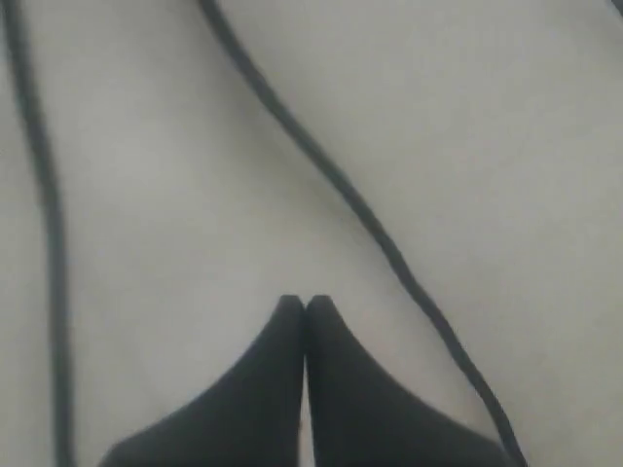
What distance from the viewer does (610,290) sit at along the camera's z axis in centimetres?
26.0

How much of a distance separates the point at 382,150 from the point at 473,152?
0.047m

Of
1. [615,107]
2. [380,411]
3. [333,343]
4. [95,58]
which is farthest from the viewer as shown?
[615,107]

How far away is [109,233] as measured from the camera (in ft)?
0.677

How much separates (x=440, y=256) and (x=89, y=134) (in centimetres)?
17.0

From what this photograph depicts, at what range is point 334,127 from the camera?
21.9 centimetres

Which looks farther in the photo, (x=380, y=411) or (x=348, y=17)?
(x=348, y=17)

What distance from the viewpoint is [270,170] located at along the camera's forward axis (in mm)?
215

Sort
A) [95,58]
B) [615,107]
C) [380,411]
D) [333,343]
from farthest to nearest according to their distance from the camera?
[615,107], [95,58], [333,343], [380,411]

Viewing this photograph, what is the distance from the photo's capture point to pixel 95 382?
214 millimetres

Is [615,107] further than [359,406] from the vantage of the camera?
Yes

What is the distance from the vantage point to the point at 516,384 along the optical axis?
25.7 centimetres

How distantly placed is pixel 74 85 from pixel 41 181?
4.2cm

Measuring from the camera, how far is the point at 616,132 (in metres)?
0.248

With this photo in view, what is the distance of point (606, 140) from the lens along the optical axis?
24.7 cm

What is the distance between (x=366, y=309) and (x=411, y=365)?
39 millimetres

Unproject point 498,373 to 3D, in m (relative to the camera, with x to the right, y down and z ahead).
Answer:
(0.099, 0.085, 0.254)

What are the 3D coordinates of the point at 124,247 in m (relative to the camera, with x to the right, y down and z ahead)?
(-0.080, 0.015, 0.208)

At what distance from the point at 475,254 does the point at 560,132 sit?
0.074m

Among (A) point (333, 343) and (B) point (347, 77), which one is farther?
(B) point (347, 77)

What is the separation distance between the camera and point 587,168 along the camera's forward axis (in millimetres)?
247

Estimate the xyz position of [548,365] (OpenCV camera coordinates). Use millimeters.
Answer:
(128, 82, 259)

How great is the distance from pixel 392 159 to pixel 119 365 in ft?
0.511
